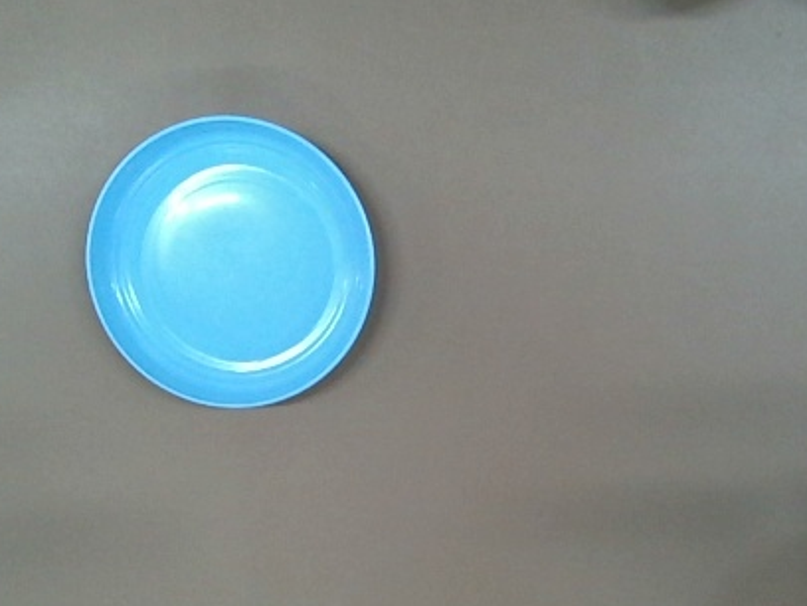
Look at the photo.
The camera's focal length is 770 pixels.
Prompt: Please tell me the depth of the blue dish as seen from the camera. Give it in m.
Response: 0.546 m

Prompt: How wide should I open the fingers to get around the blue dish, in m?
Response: 0.203 m

